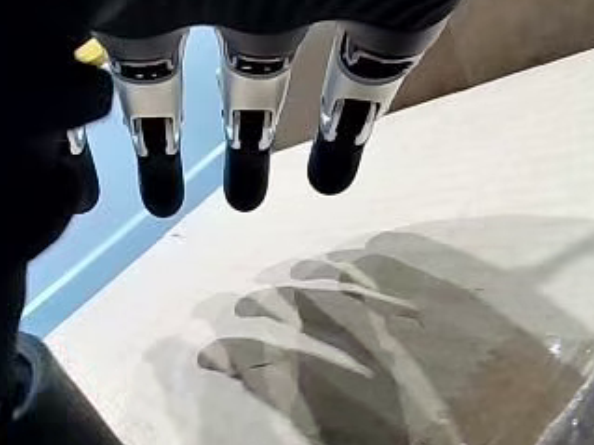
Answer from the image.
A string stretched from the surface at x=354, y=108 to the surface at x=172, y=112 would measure 4 cm.
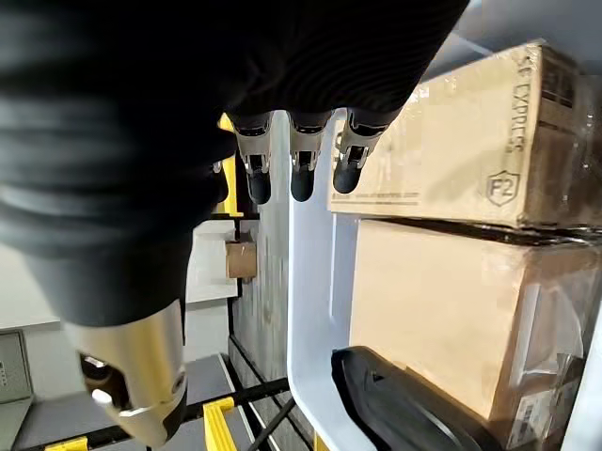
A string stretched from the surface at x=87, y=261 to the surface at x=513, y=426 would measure 34 cm.
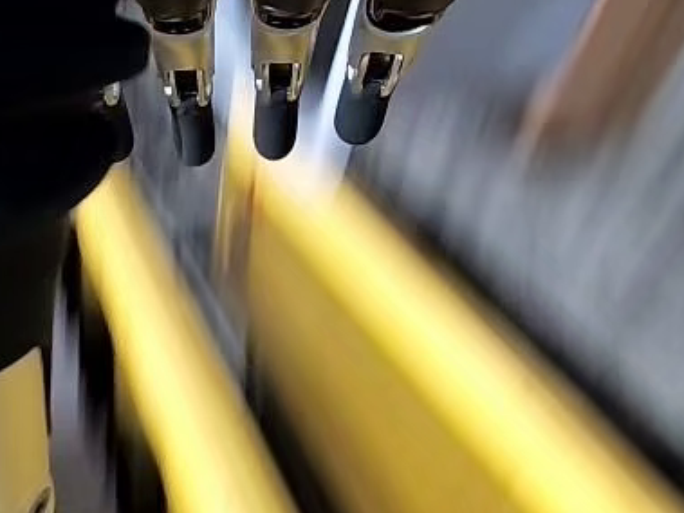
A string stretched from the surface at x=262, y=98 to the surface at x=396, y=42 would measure 5 cm.
